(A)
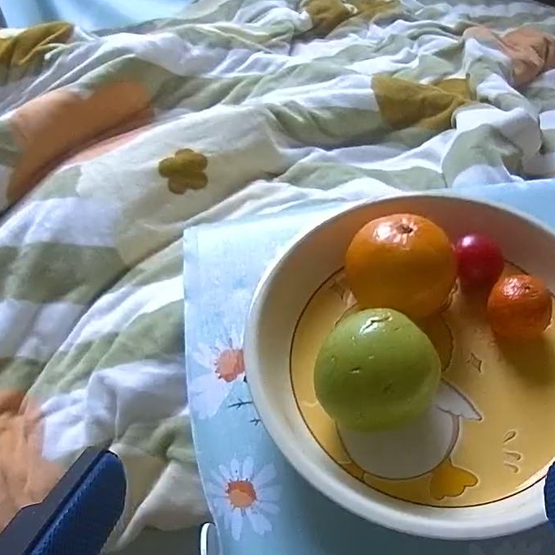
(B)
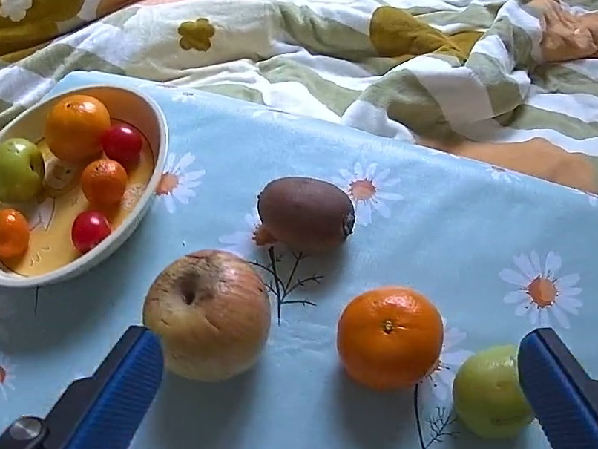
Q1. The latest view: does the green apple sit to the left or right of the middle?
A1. right

